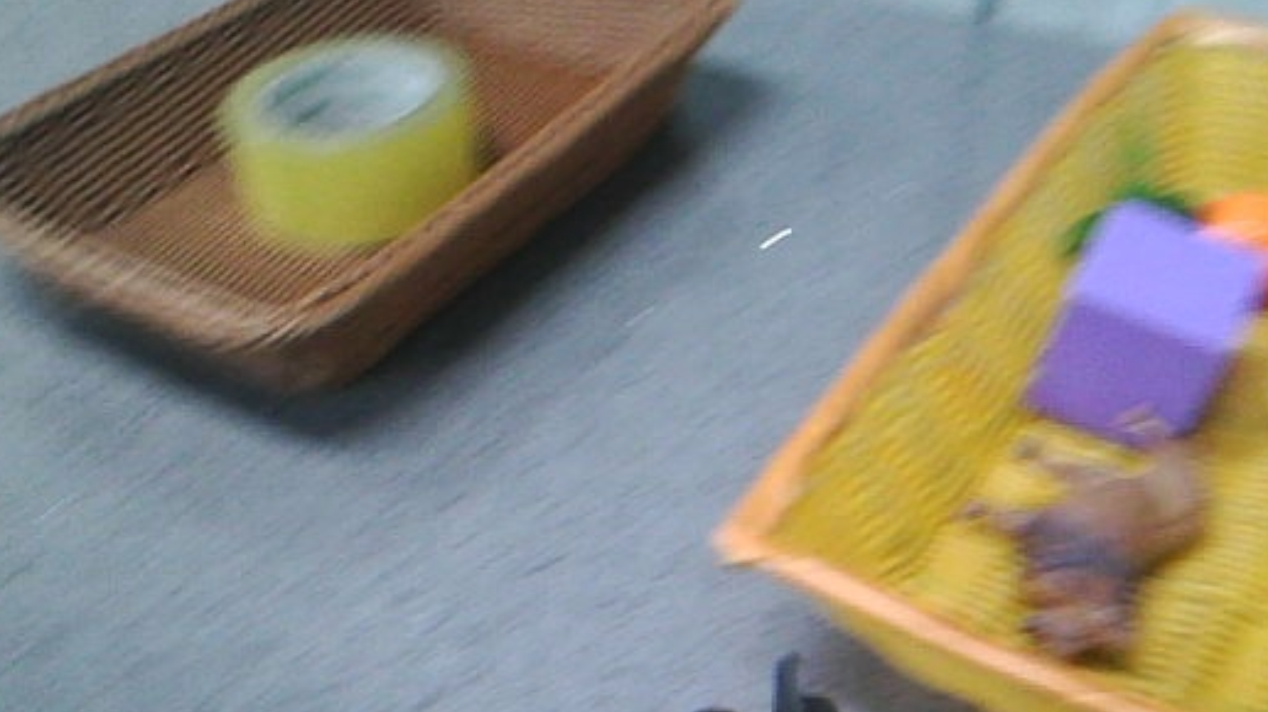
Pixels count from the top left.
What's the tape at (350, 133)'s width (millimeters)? 110
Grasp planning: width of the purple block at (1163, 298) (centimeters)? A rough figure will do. 6
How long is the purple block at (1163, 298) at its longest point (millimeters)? 85
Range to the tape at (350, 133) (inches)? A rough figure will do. 21
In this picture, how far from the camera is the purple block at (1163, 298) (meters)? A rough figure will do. 0.43
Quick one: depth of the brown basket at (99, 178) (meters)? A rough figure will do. 0.59
